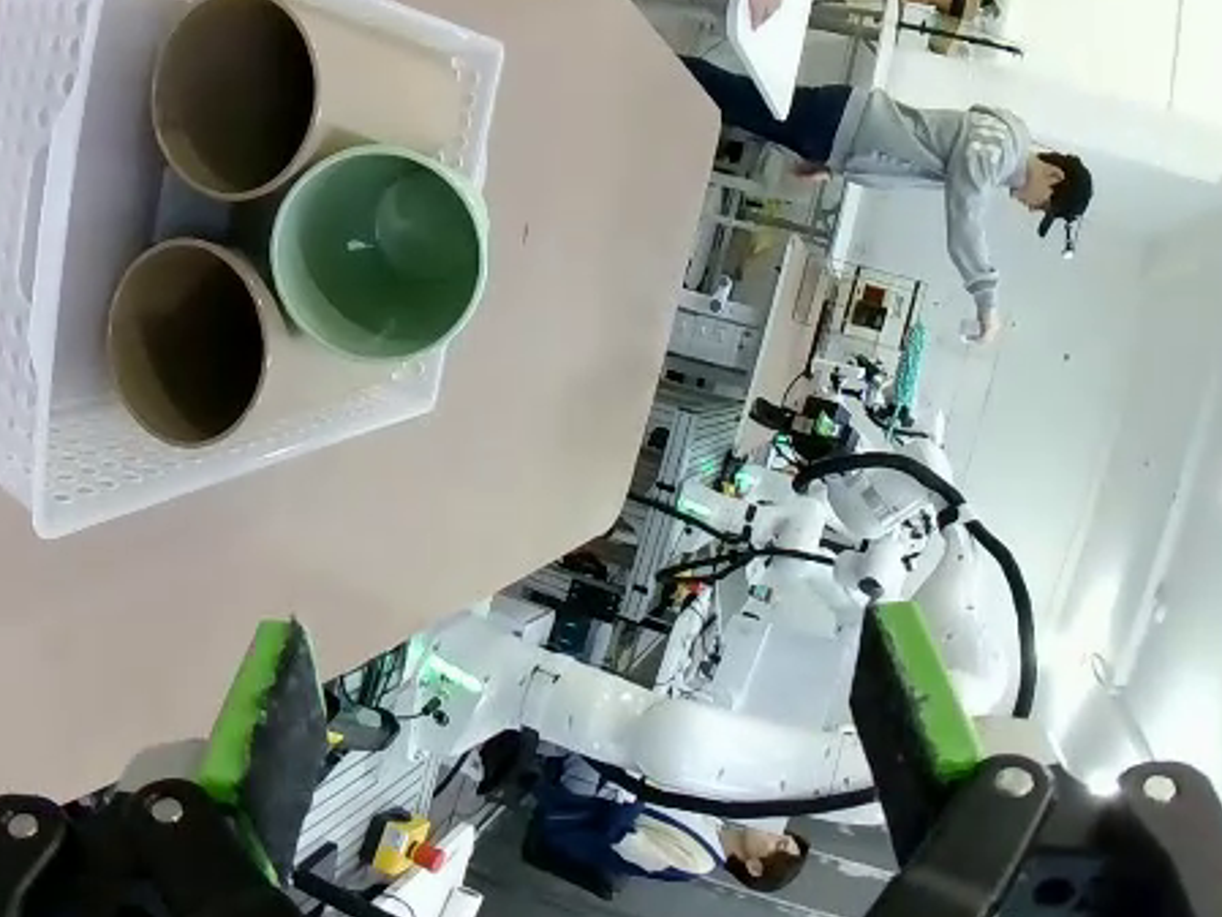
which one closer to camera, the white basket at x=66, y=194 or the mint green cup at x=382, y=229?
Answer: Should be the white basket.
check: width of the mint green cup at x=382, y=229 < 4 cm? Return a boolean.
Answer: False
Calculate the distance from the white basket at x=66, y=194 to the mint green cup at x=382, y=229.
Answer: approx 5.9 in
